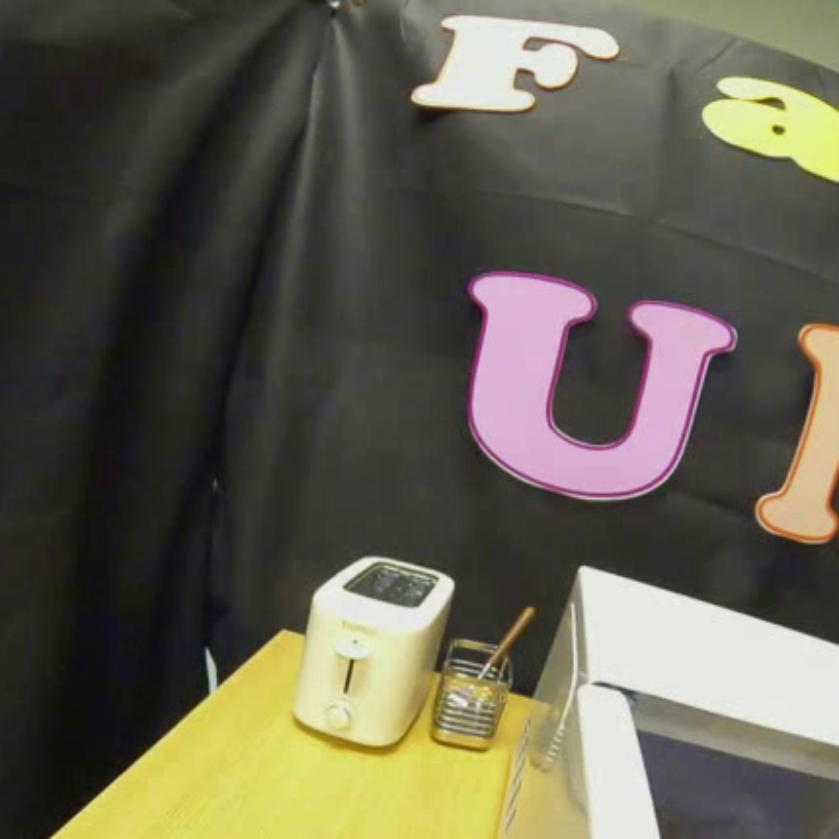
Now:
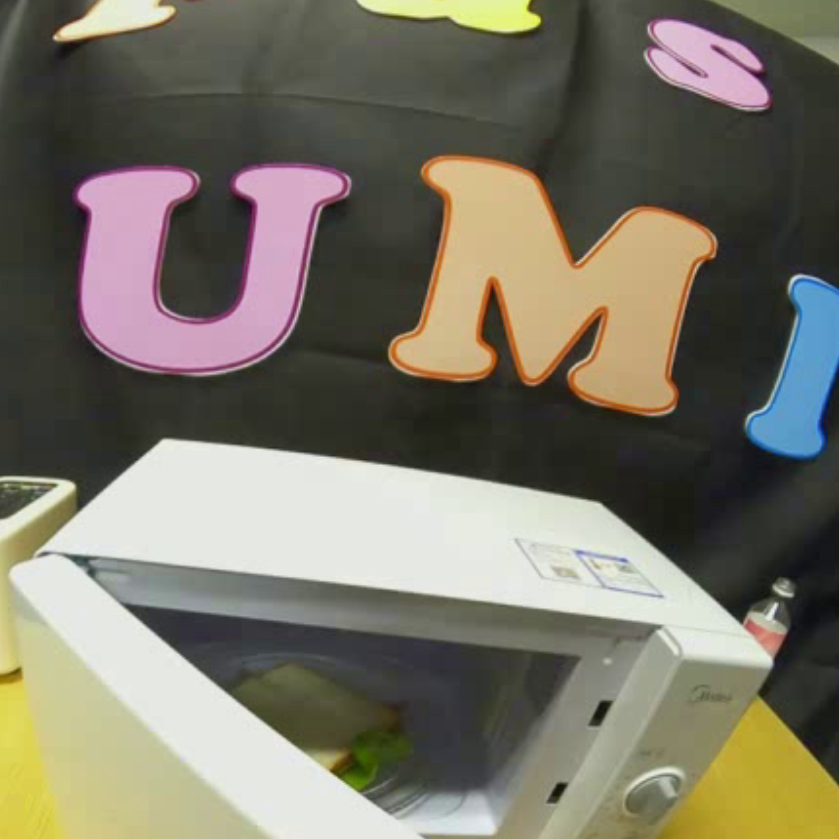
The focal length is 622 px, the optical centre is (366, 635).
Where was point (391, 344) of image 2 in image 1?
[758, 501]
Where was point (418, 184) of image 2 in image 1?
[793, 347]
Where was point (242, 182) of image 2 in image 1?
[639, 316]
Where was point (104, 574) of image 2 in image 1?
[634, 704]
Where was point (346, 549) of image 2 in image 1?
[795, 706]
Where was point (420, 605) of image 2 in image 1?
out of view
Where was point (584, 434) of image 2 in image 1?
out of view
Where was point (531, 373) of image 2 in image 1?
out of view
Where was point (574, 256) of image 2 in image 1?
out of view
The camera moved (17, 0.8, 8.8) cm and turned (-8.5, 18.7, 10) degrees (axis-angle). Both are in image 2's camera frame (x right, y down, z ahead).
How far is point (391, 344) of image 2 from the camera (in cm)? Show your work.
Match in image 1: (758, 501)
Lens distortion: too large to triangulate
Depth by eye ≈ 58.1 cm
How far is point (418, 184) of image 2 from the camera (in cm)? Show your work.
Match in image 1: (793, 347)
Lens distortion: too large to triangulate
Depth by eye ≈ 47.5 cm
